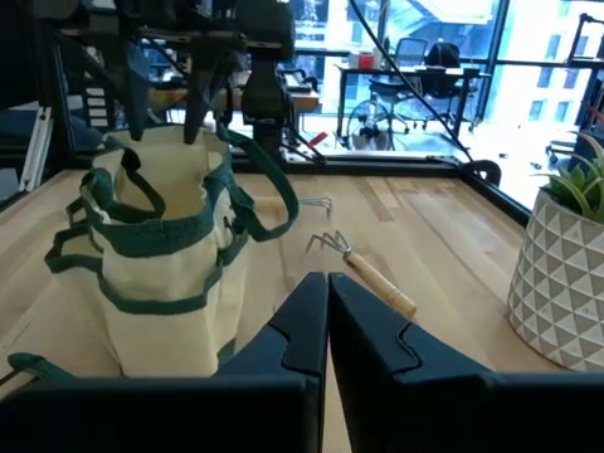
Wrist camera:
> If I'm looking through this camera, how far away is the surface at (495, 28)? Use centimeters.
416.1cm
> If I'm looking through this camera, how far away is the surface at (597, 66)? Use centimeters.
366.0cm
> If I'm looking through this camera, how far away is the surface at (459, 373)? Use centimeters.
6.0cm
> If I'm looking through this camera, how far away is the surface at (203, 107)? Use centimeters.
30.2cm
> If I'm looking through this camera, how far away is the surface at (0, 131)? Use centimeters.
74.6cm
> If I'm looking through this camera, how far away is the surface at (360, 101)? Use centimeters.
432.1cm
